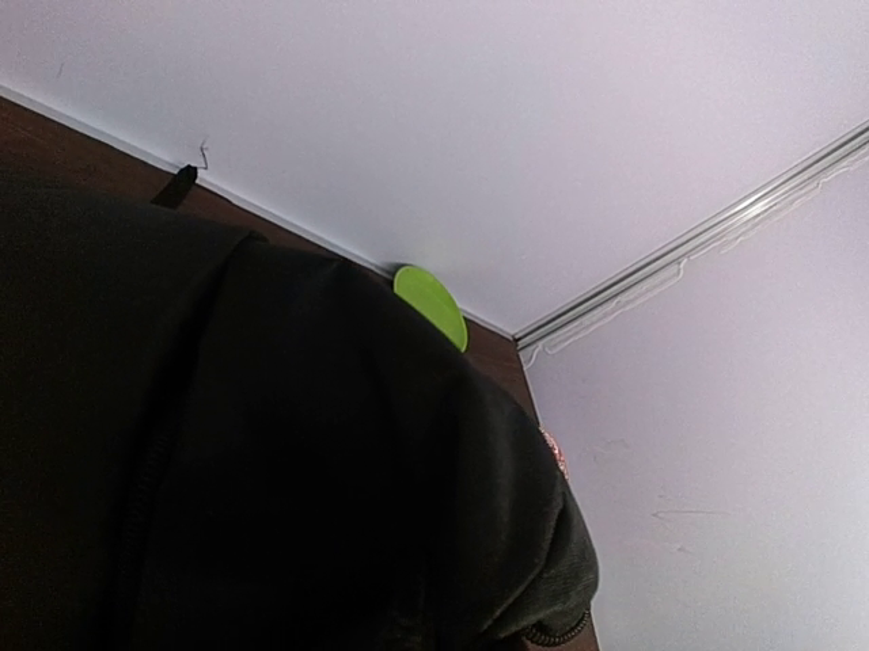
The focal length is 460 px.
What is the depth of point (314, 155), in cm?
47.6
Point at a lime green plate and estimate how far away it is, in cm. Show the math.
Location: (414, 284)
Edges: (399, 270), (466, 330)
Apparent size = sqrt((466 - 399)**2 + (330 - 270)**2) = 90 px
Physical size ~ 14.1 cm
Distance = focal length * physical size / apparent size = 460 * 14.1 / 90 = 72.1 cm
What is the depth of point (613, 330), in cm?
83.2
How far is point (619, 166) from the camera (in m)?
0.574
